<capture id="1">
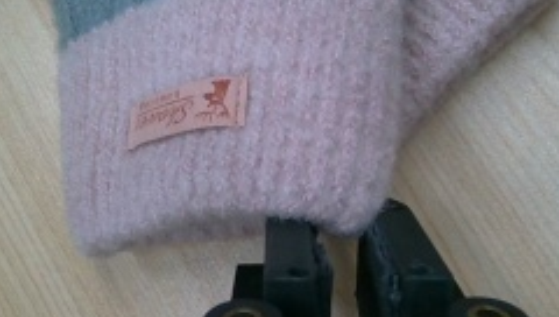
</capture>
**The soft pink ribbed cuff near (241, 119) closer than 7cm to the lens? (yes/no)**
No.

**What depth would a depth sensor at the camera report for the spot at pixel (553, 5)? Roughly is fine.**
It's roughly 12cm from the lens.

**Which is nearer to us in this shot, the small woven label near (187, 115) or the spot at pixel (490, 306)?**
Going with the spot at pixel (490, 306).

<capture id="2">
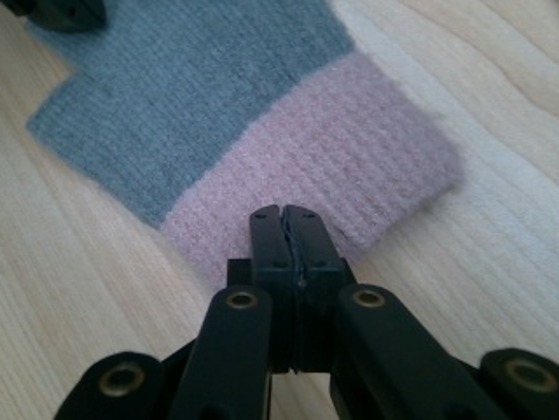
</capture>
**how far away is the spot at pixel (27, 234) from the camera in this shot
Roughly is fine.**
Looks like 13cm.

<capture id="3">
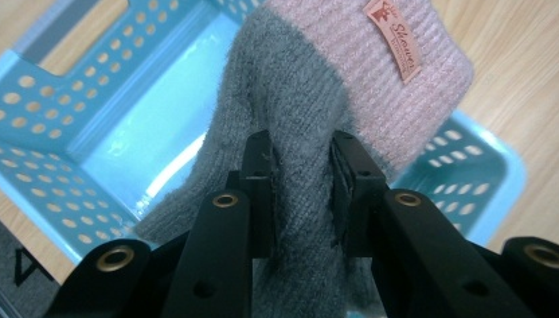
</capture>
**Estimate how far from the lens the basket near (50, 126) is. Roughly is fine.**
24cm or so.

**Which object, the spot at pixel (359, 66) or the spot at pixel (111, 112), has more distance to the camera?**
The spot at pixel (111, 112), by depth.

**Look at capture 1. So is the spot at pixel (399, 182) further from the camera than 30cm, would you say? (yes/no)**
No.

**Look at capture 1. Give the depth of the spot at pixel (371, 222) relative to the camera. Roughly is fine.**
I'd estimate 9cm.

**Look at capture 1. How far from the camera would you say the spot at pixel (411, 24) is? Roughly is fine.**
That's 12cm.

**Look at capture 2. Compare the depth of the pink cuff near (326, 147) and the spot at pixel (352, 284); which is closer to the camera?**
The spot at pixel (352, 284), it seems.

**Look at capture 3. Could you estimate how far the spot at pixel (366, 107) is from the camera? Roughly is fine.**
11cm, roughly.

